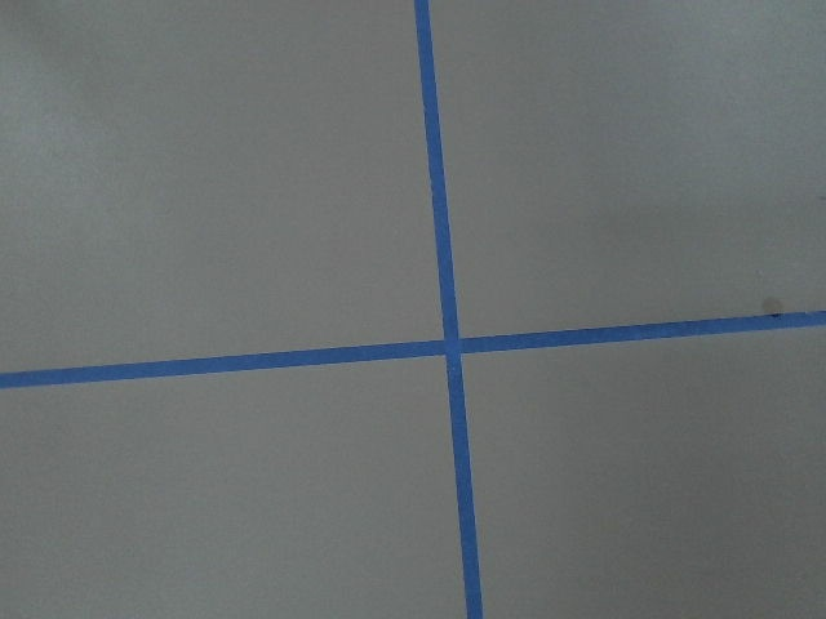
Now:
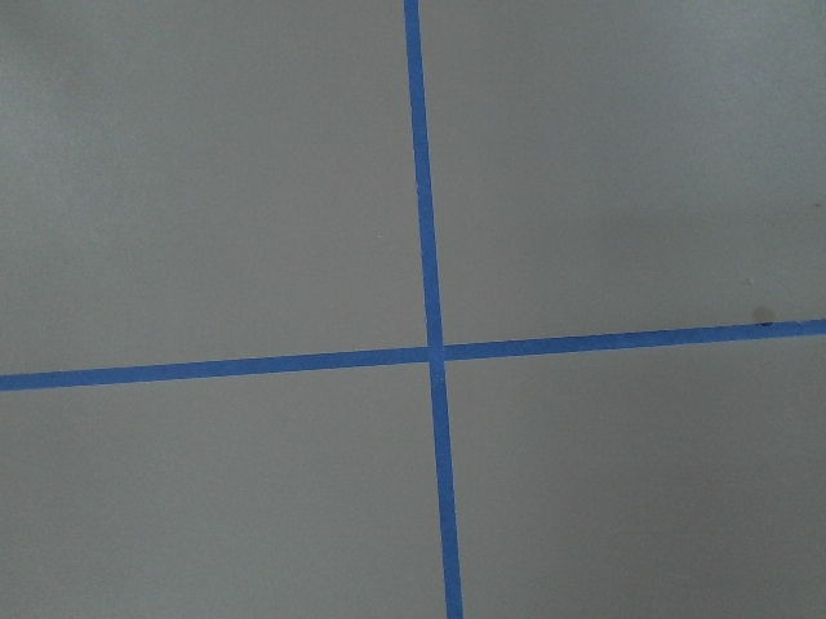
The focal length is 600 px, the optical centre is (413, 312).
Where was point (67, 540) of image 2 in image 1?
[89, 536]
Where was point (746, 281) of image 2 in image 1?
[755, 273]
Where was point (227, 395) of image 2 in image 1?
[247, 390]
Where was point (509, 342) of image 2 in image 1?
[523, 335]
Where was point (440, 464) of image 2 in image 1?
[458, 456]
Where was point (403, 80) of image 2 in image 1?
[416, 79]
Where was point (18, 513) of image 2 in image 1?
[39, 510]
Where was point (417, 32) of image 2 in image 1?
[429, 33]
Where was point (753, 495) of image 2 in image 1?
[765, 483]
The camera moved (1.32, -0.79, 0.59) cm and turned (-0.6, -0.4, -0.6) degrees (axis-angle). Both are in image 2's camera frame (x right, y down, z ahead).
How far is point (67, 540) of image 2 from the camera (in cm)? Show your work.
Same point in image 1: (89, 536)
Lens distortion: small
Corrected for the turn = (89, 536) rotated by (0.6, 0.4, 0.6) degrees = (93, 525)
Parallax in x = 93 - 67 = 26 px
Pixels from centre = 93 - 413 = -320 px
Depth = (focal length * move right - pixels from centre * move ahead) / parallax = (600 * 1.32 - (-320) * 0.59) / 26 = (792 - (-188.8)) / 26 = 980.8 / 26 = 37.7 cm
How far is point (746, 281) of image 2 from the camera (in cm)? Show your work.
Same point in image 1: (755, 273)
Lens distortion: small
Corrected for the turn = (755, 273) rotated by (0.6, 0.4, 0.6) degrees = (761, 270)
Parallax in x = 761 - 746 = 15 px
Pixels from centre = 761 - 413 = 348 px
Depth = (focal length * move right - pixels from centre * move ahead) / parallax = (600 * 1.32 - 348 * 0.59) / 15 = (792 - 205.32) / 15 = 586.68 / 15 = 39.1 cm
